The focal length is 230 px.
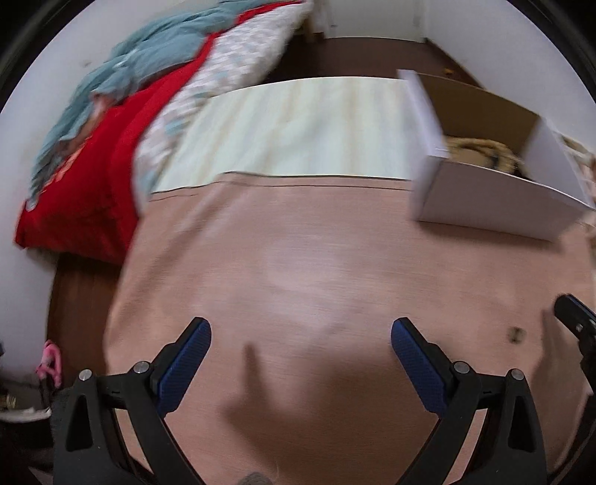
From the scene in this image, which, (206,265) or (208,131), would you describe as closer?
(206,265)

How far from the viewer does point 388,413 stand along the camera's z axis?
4.59 inches

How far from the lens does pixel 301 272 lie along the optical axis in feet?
0.541

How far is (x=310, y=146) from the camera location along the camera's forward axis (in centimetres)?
20.9

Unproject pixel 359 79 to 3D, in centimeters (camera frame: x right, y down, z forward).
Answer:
(8.5, -24.7, 24.9)

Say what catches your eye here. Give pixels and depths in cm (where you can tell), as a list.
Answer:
- striped cloth (298, 127): 22.2 cm
- pink cloth (298, 269): 16.6 cm
- small dark ring (516, 334)
- box (495, 202)
- red cover (93, 179)

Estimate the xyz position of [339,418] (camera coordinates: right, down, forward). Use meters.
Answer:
(0.027, 0.110, 0.122)

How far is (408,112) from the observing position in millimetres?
212

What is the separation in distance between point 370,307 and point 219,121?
0.292 metres

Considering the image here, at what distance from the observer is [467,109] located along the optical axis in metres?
0.147

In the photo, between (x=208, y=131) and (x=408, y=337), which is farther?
(x=208, y=131)

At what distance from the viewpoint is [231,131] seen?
247 mm

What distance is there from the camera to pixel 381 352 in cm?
13.4

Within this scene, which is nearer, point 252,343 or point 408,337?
point 408,337

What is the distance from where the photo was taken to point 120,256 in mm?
391

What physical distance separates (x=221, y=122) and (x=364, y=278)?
0.881ft

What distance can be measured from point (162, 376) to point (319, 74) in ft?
4.872

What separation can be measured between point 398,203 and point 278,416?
0.186 meters
